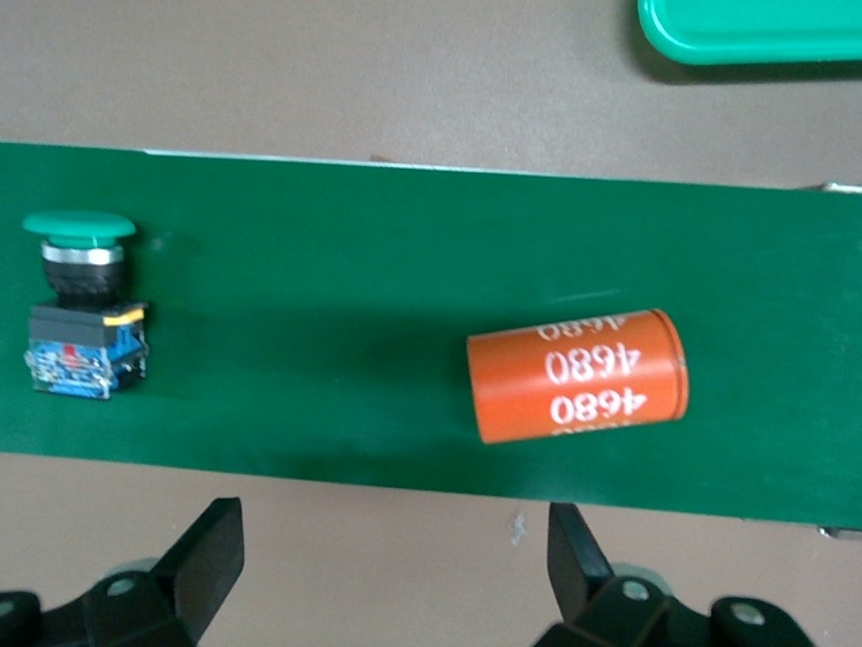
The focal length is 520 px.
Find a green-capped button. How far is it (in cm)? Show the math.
Location: (78, 229)
Edge pixels: (26, 229), (135, 229)
Size in the image = 135 - 26 = 109 px
Actual size ≈ 4.4 cm
Depth = focal length · actual size / size in the image = 520 · 4.4 / 109 = 21.0 cm
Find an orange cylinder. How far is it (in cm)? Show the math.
Location: (594, 374)
Edge pixels: (473, 390), (684, 361)
Size in the image = √((684 - 473)² + (390 - 361)²) = 213 px
Actual size ≈ 8.0 cm
Depth = focal length · actual size / size in the image = 520 · 8.0 / 213 = 19.5 cm
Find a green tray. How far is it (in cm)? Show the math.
Location: (318, 293)
Edge pixels: (421, 488), (440, 170)
Size in the image = √((440 - 421)² + (488 - 170)²) = 319 px
Actual size ≈ 14.4 cm
Depth = focal length · actual size / size in the image = 520 · 14.4 / 319 = 23.5 cm
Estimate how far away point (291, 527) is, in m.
0.34
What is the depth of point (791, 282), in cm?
22.2
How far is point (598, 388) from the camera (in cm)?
19.4
